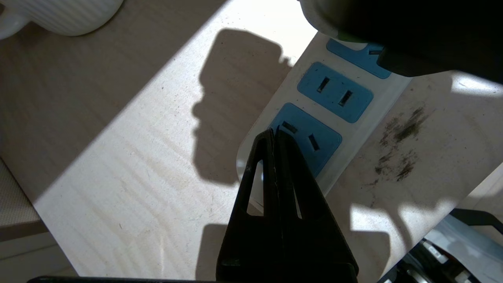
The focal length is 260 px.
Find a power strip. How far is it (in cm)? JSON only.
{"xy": [334, 90], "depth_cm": 12.5}
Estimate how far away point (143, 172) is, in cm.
18.9
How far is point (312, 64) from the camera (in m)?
0.130
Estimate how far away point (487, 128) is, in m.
0.144
